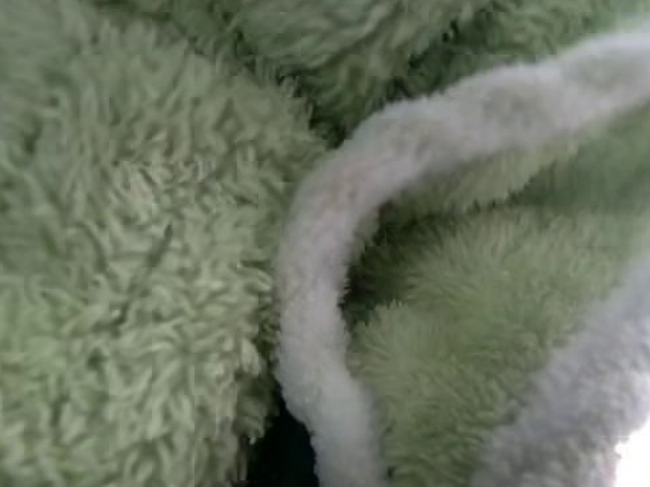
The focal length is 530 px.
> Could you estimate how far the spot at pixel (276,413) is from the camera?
6.6 cm.
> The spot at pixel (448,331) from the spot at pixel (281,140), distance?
3.2 cm.
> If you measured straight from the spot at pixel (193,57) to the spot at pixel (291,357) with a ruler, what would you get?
3.8 cm.
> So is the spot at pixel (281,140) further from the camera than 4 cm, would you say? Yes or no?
Yes.
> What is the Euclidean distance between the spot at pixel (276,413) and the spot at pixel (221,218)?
2.5 cm.
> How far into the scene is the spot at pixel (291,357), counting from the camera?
6.1 cm.
